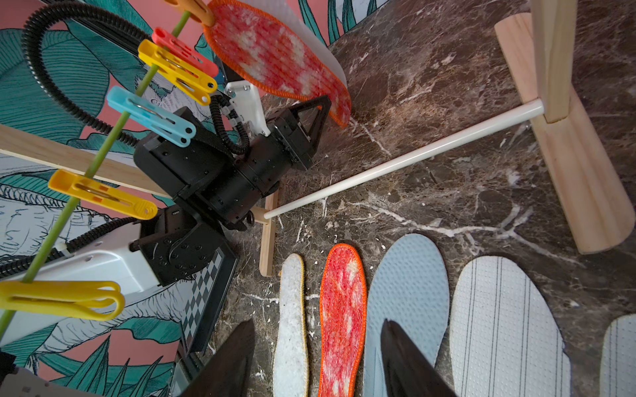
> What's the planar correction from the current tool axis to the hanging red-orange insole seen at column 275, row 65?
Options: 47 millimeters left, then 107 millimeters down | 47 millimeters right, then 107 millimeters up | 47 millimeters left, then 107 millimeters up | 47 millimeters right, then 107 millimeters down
47 millimeters left, then 107 millimeters up
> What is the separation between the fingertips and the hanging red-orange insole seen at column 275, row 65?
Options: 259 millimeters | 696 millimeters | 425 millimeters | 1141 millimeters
259 millimeters
